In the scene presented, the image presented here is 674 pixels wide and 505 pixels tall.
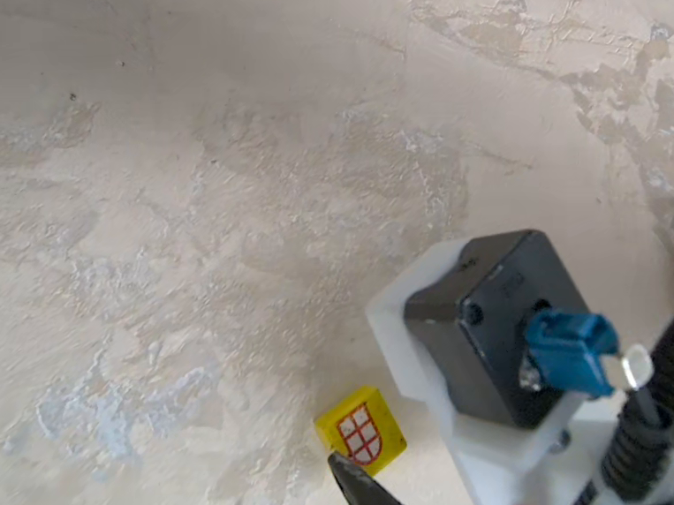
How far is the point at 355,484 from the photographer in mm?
222

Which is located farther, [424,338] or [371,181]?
[371,181]

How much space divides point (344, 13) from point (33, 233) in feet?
0.585

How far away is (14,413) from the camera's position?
0.834 feet

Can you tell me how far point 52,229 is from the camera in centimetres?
26.4

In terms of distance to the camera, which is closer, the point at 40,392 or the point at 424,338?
the point at 424,338

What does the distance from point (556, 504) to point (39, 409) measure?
0.202 metres

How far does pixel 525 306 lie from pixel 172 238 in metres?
0.186

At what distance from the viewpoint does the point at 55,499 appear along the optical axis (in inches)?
10.04

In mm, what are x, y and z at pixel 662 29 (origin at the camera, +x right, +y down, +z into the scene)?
(226, -145, 376)

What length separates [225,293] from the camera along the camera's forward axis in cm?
28.0

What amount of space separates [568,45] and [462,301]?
0.289 m

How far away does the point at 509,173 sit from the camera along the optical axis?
32.8 centimetres

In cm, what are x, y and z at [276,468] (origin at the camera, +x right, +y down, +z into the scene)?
(-2.5, 8.5, 27.8)

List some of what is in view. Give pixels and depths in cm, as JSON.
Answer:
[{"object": "yellow cube", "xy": [360, 432], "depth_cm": 26.9}]

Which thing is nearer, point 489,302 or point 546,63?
point 489,302

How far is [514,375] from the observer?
0.420 ft

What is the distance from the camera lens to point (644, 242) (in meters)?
0.348
